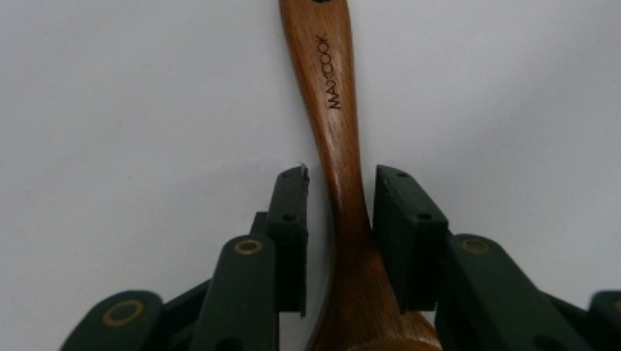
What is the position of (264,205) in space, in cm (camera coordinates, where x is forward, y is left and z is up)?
(11.7, 1.6, -1.1)

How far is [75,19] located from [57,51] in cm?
1.4

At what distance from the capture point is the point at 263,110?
4.72 inches

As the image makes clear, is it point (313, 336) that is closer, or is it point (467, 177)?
point (313, 336)

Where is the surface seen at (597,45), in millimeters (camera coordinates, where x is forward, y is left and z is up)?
(127, -109, 50)

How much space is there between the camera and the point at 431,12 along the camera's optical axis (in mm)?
125

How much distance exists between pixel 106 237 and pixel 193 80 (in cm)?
6.4

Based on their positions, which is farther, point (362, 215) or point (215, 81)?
point (215, 81)

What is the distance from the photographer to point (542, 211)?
121 mm

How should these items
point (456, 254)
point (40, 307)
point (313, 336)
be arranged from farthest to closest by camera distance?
1. point (40, 307)
2. point (313, 336)
3. point (456, 254)

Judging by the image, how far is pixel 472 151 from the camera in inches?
4.80

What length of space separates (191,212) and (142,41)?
66 mm

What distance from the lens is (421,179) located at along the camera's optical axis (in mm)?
120

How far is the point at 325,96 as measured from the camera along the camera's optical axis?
0.093 meters

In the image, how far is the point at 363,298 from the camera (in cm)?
8.6

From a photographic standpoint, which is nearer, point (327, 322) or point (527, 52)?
point (327, 322)

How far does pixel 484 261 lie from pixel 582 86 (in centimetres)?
10.5

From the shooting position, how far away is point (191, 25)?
0.121 m

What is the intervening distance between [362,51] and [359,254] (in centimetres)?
7.6

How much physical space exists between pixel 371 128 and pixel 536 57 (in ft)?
0.228

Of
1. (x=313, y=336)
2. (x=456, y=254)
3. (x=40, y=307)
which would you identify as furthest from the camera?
(x=40, y=307)

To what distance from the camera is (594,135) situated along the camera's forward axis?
0.124m

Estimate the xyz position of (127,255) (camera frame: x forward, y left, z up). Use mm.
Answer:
(114, 64, -28)
